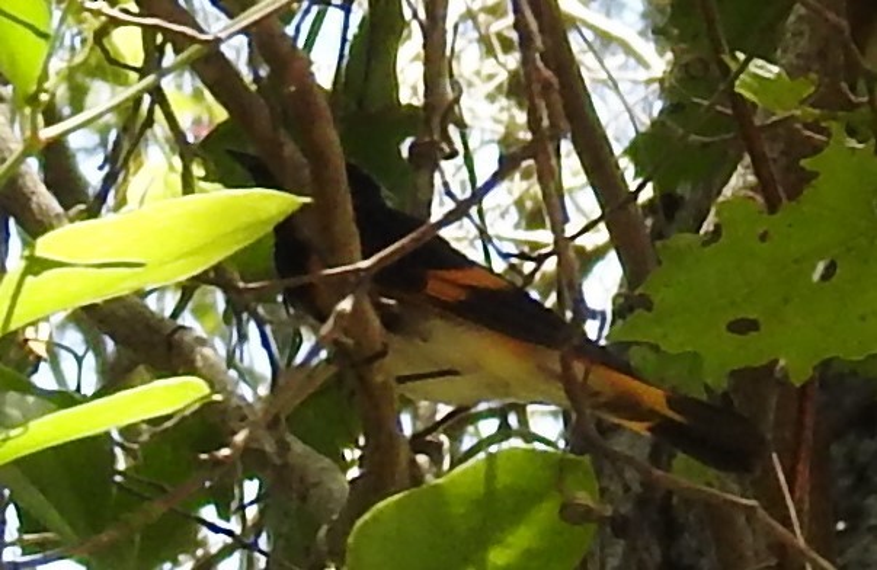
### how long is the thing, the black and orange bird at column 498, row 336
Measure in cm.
12.5 centimeters end to end.

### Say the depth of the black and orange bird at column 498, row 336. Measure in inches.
Depth: 20.8 inches.

